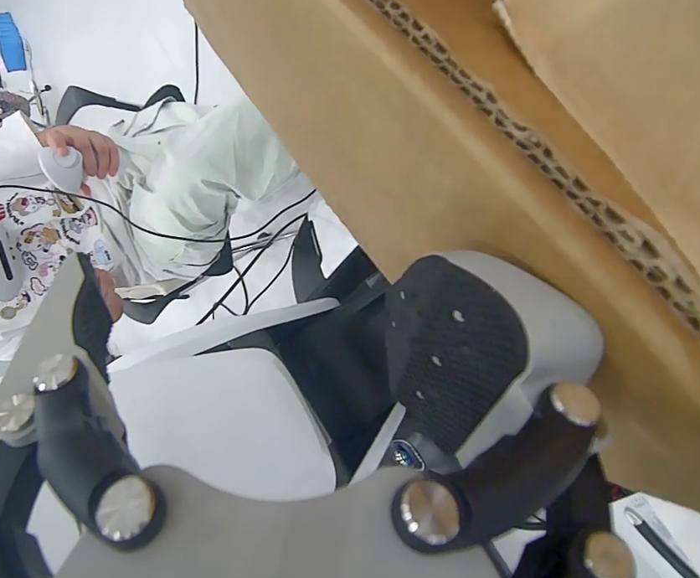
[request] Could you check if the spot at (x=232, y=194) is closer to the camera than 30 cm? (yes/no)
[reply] no
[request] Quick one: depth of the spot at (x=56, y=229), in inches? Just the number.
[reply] 26.0
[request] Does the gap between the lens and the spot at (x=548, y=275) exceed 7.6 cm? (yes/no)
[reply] yes
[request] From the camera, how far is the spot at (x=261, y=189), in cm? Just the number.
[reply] 60.6
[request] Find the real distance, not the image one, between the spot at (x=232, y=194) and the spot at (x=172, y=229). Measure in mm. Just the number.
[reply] 135
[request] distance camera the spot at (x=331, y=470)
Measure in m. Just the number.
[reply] 0.324
